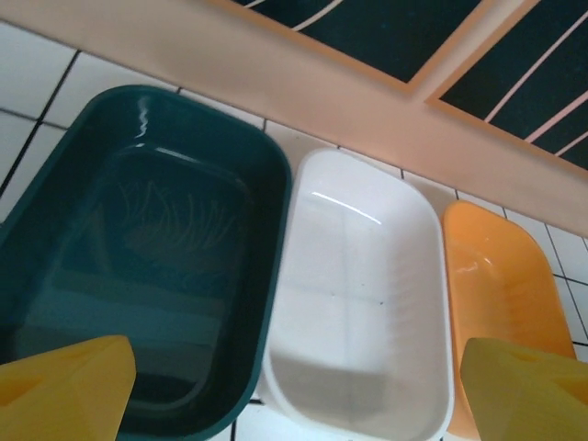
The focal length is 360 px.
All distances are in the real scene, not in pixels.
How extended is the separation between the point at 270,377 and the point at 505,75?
36.5 cm

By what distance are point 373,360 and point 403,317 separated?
50 mm

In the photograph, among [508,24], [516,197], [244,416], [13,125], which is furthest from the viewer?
[516,197]

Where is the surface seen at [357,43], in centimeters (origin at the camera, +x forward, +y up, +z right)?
(34.2, 17.0, 6.2)

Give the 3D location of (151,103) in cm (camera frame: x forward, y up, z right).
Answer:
(29.5, 9.7, -11.5)

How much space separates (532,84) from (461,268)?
0.218 metres

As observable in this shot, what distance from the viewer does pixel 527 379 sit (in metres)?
0.069

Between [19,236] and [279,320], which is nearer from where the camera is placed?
[19,236]

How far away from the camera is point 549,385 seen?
6.6 centimetres

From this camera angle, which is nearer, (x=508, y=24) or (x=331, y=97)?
(x=508, y=24)

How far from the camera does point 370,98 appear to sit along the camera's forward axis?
1.295ft

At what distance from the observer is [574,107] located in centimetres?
39.9

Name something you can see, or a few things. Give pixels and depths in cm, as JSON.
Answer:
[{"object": "teal tub", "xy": [147, 239], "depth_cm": 29.7}]

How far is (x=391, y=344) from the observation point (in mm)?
345

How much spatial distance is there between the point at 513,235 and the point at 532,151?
0.390ft

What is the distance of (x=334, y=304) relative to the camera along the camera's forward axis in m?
0.347

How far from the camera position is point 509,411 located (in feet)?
0.246

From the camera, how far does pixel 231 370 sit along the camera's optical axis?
24.9 cm
